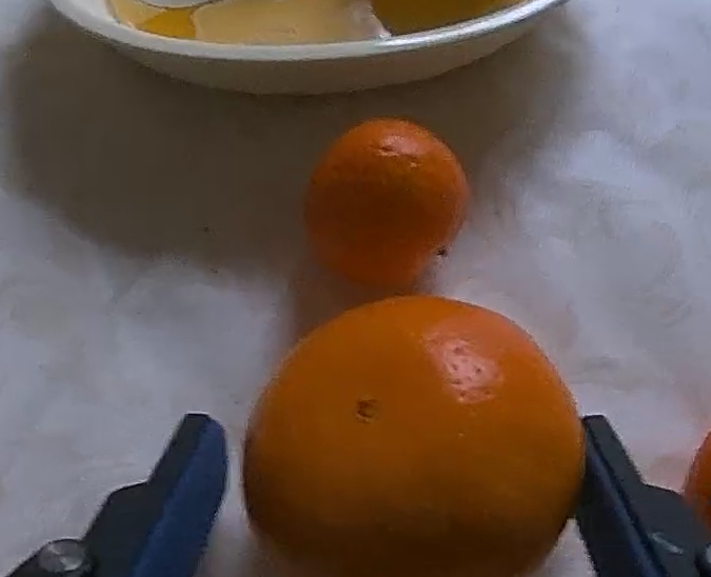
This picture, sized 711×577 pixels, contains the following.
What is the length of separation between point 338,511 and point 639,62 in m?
0.178

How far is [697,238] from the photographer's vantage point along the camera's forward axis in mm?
160

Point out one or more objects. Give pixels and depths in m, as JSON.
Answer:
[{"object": "orange", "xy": [412, 457], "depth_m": 0.089}, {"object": "mandarin", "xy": [383, 200], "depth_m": 0.131}]

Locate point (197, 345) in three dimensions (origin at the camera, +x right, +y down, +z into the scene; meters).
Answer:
(-0.037, 0.014, 0.149)

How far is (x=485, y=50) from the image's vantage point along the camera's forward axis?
167 mm

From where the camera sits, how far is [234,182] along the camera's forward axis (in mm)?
170

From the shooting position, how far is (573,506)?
0.324 feet

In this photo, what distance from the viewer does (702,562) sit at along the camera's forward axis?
0.072 m

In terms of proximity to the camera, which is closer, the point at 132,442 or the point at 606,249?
the point at 132,442

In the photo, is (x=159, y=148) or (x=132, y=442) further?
(x=159, y=148)

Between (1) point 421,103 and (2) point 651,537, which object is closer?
(2) point 651,537

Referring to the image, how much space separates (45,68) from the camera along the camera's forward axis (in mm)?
197

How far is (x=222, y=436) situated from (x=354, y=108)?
0.105 m

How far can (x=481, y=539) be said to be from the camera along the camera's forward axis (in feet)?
0.287

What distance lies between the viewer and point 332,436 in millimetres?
94

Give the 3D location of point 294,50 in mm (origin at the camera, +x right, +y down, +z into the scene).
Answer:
(-15, -55, 144)

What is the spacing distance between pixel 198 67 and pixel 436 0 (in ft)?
0.288

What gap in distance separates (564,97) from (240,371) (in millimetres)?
124
